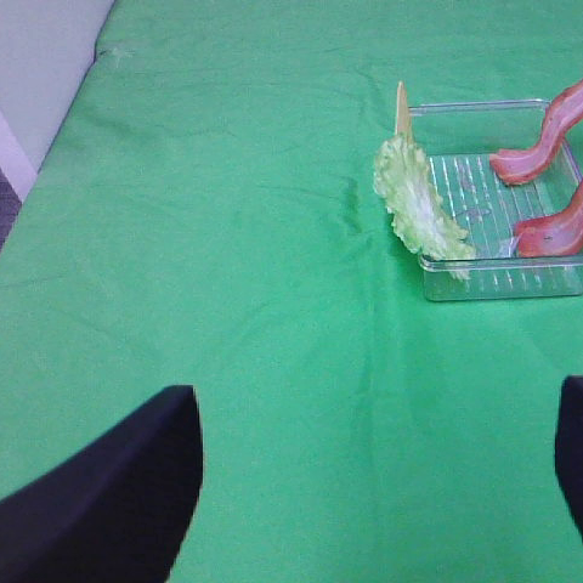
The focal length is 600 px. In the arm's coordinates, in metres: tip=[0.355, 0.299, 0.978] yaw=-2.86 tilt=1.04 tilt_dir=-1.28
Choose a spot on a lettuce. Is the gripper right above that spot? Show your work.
Lettuce: at (417, 210)
Going straight down, the gripper lands: below the picture
Gap right in the picture ≈ 0.032 m
Gap up in the picture ≈ 0.250 m
Picture right, in the arm's axes = (cos(yaw), sin(yaw)) = (cos(-2.86), sin(-2.86)) = (-0.961, -0.278)
Picture up, in the arm's axes = (-sin(yaw), cos(yaw)) = (0.278, -0.961)
Move = gap right × picture right + gap up × picture up = 0.032 × (-0.961, -0.278) + 0.250 × (0.278, -0.961) = (0.039, -0.249) m
Target = tip + move = (0.355, 0.299) + (0.039, -0.249) = (0.394, 0.050) m
Distance to move = √(0.039² + (-0.249)²) = 0.252 m
Lined up (within 0.02 m)? 0.252 ≥ 0.02, so no
